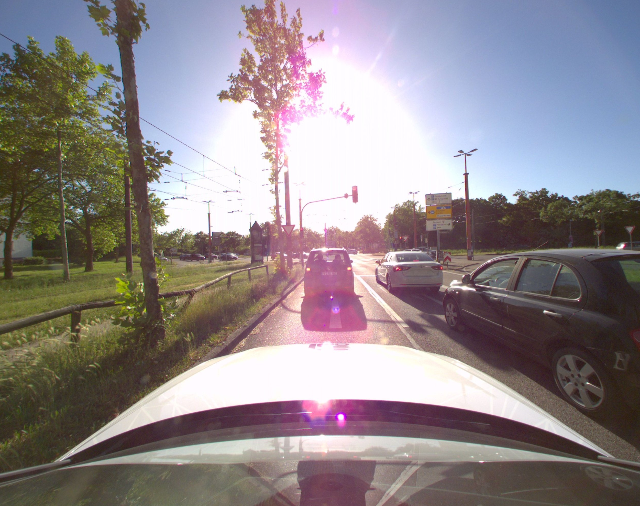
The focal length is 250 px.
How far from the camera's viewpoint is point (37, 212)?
79.9ft

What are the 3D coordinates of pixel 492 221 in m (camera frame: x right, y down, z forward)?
(40.72, -7.26, 57.45)

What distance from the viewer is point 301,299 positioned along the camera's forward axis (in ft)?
25.9

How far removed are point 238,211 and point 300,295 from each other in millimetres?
16037

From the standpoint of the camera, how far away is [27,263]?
36308 millimetres

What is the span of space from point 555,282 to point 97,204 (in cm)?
3579

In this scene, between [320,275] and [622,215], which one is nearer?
[320,275]

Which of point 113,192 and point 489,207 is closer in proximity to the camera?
point 113,192

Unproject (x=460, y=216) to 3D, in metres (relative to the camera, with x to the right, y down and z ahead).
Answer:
(35.53, -9.02, 61.59)

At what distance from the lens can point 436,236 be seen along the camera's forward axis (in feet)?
220

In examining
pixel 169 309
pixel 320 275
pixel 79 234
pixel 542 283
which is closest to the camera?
pixel 542 283

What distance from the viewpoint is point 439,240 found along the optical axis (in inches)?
2878

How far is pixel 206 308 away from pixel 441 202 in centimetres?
2181

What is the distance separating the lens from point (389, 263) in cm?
907

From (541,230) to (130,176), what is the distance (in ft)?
254

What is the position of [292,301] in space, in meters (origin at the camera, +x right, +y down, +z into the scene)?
(-0.84, 1.46, 7.62)

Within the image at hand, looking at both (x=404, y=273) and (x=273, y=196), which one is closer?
(x=404, y=273)

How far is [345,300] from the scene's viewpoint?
7567mm

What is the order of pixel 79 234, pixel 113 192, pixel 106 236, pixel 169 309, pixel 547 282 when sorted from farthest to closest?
pixel 79 234 → pixel 106 236 → pixel 113 192 → pixel 169 309 → pixel 547 282

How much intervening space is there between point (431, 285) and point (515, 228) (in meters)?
69.8

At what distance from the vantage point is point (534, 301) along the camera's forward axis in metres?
2.82

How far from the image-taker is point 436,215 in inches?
861

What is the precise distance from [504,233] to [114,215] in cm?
7715
